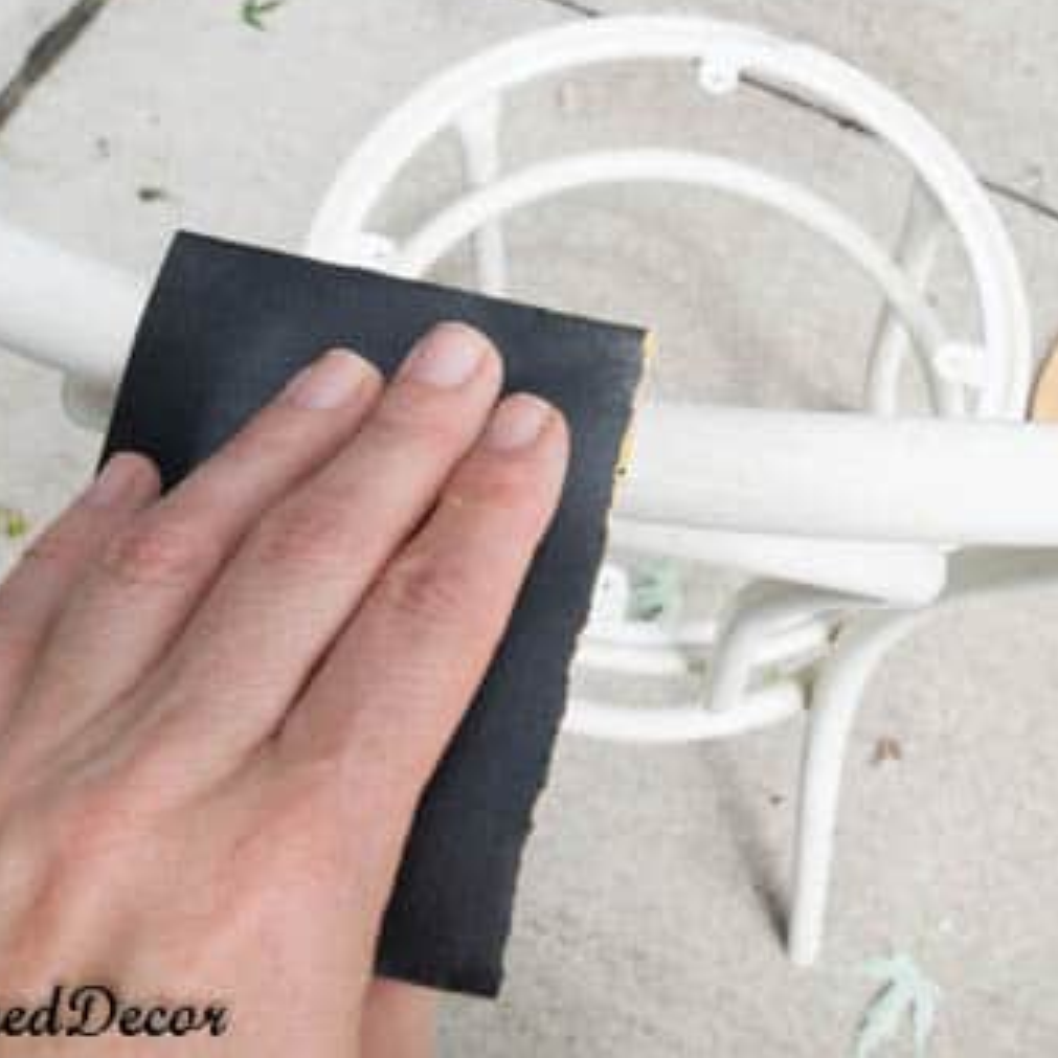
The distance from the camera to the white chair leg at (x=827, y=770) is 38 inches.
